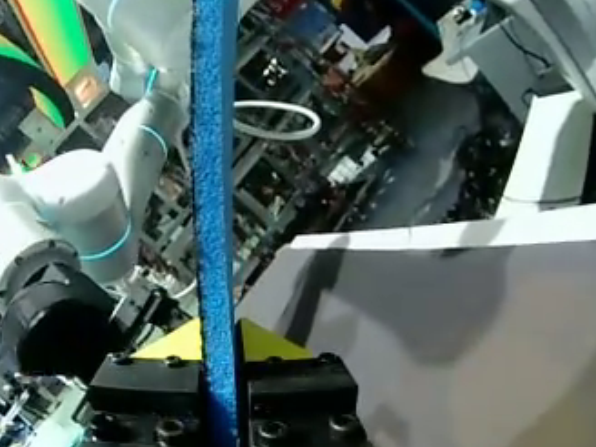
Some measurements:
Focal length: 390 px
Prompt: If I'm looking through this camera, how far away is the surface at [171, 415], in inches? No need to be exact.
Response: 3 inches

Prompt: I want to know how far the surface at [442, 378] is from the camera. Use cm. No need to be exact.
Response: 33 centimetres

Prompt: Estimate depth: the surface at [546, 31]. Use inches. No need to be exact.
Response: 18 inches

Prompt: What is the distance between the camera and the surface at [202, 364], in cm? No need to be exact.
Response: 9 centimetres

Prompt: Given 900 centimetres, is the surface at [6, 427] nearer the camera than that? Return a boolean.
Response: True

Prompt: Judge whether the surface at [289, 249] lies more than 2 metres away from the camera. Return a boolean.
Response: False

